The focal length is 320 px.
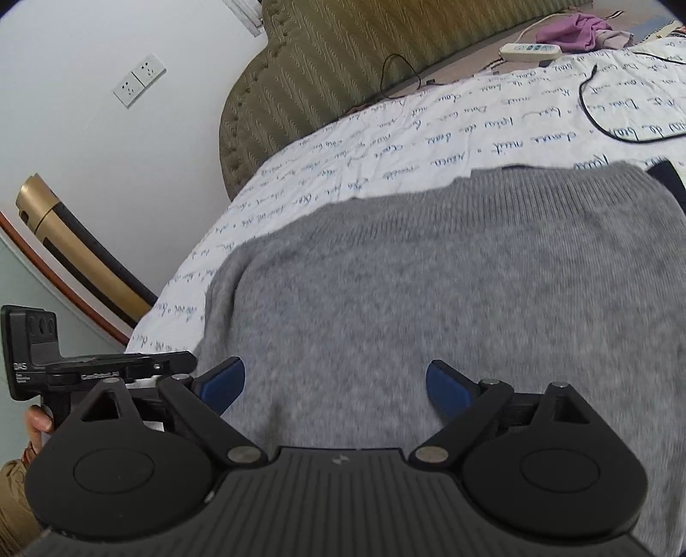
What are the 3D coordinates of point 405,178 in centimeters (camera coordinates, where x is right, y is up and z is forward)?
(7.4, 12.0, 33.5)

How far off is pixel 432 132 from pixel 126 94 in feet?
3.05

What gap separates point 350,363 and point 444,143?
0.29m

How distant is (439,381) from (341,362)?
8.2 centimetres

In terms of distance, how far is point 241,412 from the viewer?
210mm

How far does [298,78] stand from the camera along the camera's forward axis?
793mm

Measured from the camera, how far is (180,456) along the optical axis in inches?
2.00

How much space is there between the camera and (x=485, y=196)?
21.2 centimetres

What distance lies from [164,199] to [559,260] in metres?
1.05

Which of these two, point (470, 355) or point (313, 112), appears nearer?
point (470, 355)

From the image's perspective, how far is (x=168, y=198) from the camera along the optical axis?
89.4cm

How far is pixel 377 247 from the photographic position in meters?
0.25

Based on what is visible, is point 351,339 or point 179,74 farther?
point 179,74

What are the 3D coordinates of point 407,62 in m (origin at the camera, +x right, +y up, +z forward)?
(0.224, 0.732, 0.836)

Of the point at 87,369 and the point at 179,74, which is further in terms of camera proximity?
the point at 179,74

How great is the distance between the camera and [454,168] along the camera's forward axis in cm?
29.7

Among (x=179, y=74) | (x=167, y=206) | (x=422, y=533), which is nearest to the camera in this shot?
(x=422, y=533)

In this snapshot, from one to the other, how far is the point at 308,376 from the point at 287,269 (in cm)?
11.6

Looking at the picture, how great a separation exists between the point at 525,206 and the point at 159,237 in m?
1.06

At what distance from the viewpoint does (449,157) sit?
1.033ft

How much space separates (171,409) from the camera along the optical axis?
0.07m

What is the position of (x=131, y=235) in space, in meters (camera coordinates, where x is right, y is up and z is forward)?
(-0.702, 0.174, 0.905)

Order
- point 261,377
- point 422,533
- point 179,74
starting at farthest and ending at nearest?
point 179,74
point 261,377
point 422,533
